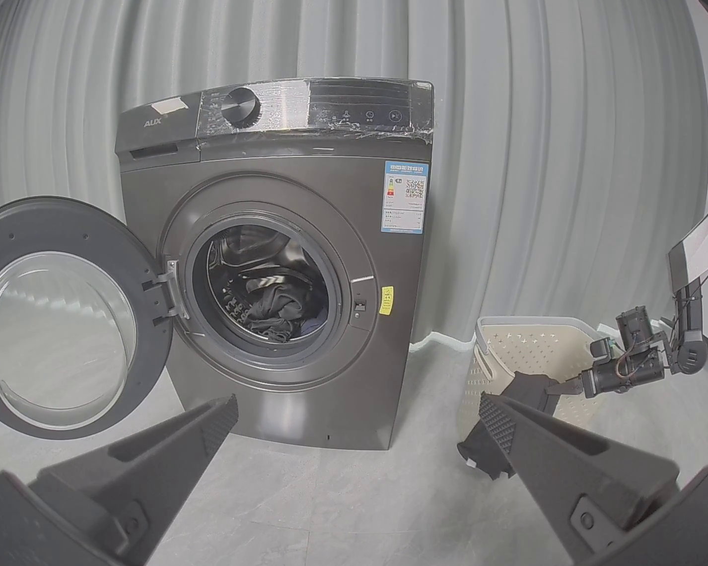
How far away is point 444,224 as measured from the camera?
94.8 centimetres

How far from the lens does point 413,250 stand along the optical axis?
1.368 feet

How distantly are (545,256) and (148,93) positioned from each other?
1.851 m

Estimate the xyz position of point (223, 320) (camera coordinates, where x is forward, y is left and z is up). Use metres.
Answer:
(0.569, 0.307, -0.091)

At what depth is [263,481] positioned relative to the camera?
54.9 centimetres

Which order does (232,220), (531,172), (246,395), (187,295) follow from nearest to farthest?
(232,220), (187,295), (246,395), (531,172)

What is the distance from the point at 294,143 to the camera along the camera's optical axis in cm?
35.4

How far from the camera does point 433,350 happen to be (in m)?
1.104

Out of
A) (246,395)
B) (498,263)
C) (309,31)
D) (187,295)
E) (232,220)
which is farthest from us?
(498,263)

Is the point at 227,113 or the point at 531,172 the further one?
the point at 531,172

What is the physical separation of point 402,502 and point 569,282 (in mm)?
1179

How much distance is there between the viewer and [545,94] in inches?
27.01

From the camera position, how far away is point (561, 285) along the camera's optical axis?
1.040 m

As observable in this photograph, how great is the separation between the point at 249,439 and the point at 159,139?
776 mm

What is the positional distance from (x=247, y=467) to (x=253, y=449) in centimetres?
6.0

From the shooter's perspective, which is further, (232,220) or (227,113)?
(232,220)

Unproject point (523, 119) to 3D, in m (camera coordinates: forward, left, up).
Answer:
(0.767, -0.658, 0.623)

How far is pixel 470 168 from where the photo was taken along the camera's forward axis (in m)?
0.885

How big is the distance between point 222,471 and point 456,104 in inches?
54.01

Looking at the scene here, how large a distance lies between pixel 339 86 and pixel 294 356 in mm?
503

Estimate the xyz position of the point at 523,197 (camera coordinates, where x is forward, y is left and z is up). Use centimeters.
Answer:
(88.0, -67.8, 33.4)

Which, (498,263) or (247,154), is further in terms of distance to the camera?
(498,263)

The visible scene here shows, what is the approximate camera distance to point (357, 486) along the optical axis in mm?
557
